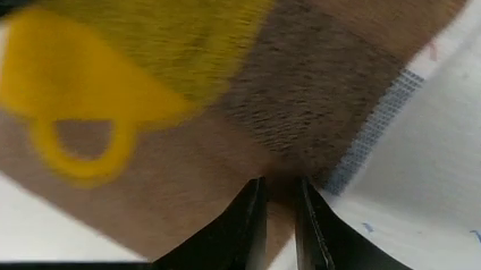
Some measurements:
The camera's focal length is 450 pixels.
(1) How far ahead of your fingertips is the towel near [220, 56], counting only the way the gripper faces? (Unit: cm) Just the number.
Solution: 2.9
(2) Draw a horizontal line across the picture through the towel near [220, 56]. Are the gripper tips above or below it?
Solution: below
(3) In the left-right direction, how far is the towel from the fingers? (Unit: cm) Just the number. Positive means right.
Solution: -1.9
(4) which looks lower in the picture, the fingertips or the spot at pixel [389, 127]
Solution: the fingertips
